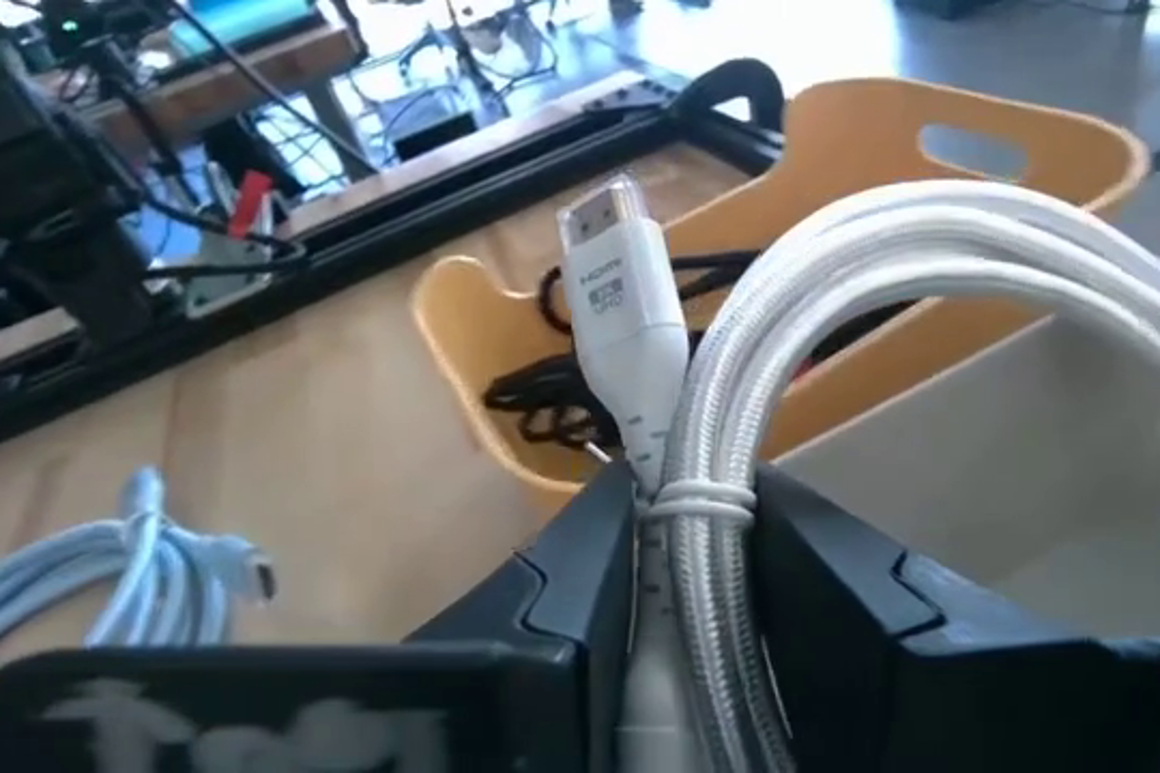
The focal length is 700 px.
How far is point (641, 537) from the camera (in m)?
0.10
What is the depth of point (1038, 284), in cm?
11.8
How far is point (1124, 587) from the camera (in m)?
0.18
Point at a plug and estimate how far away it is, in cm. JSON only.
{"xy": [606, 271], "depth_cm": 11.8}
